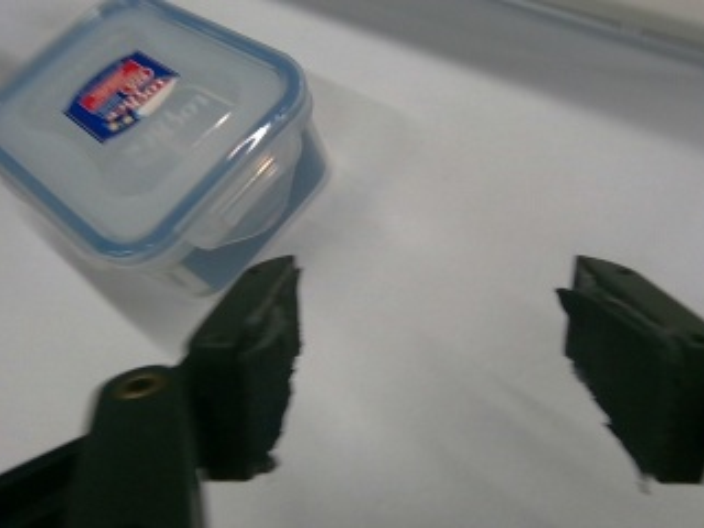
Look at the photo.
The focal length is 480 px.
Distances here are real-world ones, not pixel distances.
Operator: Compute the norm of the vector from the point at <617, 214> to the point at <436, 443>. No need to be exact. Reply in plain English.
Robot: Roughly 10 cm in a straight line.
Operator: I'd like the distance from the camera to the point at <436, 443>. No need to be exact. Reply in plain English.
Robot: About 15 cm from the camera.
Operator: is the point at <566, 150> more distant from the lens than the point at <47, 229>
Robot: no
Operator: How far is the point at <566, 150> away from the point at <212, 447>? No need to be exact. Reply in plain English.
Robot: Somewhere around 17 cm.
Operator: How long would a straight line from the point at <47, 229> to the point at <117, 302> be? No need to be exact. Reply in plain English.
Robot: About 6 cm, straight-line.
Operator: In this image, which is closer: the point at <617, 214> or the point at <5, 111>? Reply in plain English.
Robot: Going with the point at <617, 214>.
